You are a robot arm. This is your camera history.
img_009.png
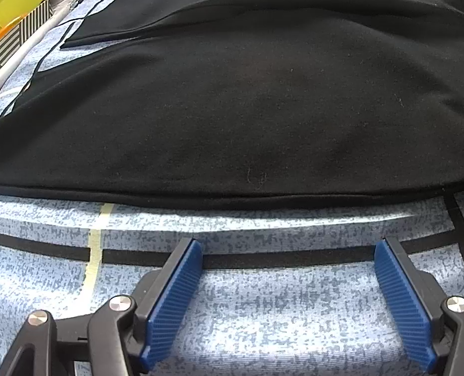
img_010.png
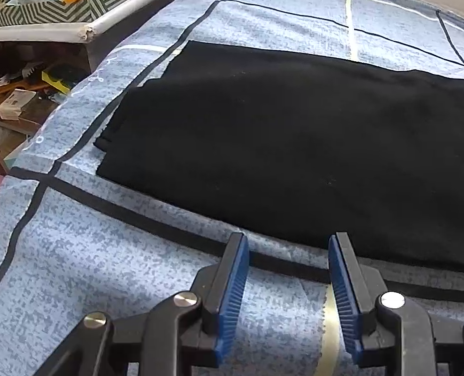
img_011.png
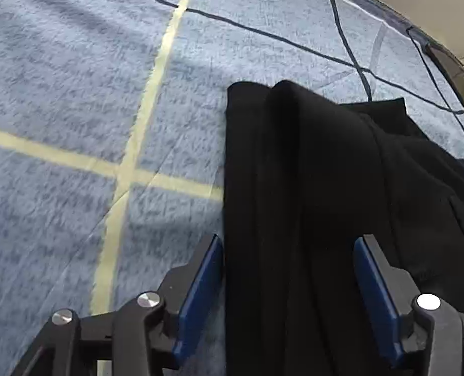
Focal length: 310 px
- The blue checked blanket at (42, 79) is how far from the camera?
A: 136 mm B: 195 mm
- A
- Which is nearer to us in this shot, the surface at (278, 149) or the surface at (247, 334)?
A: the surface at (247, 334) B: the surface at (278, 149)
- A
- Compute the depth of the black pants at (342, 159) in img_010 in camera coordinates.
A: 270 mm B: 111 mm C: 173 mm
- C
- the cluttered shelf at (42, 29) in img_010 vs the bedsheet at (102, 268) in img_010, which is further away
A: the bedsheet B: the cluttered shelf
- B
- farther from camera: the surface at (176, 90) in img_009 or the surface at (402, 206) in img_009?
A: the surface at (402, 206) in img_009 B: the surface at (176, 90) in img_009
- B
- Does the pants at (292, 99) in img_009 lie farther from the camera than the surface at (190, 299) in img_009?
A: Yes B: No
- A
